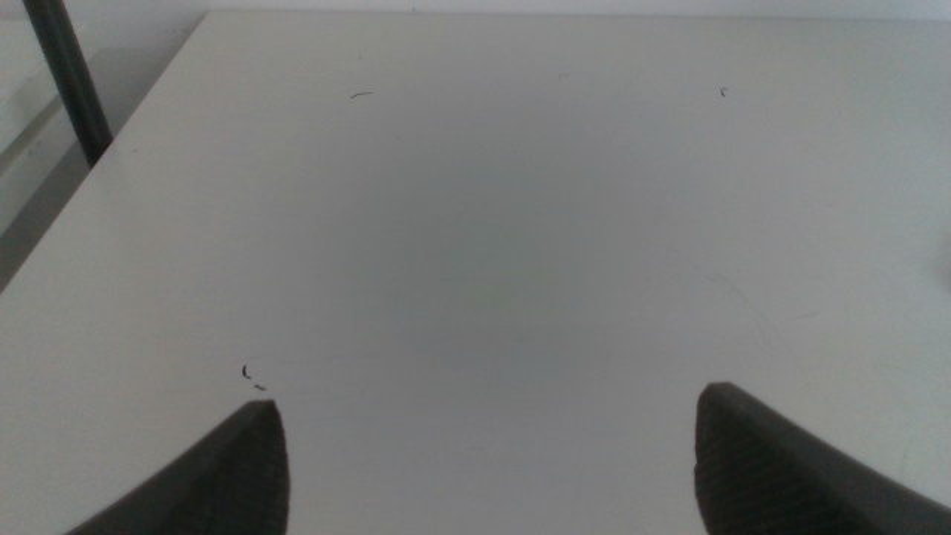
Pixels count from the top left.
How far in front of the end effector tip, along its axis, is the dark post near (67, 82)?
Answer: Roughly 30.4 centimetres.
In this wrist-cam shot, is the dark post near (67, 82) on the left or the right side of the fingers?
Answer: That's left.
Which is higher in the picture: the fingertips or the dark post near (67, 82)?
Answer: The dark post near (67, 82) is higher in the picture.
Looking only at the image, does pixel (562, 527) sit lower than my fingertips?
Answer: Yes.
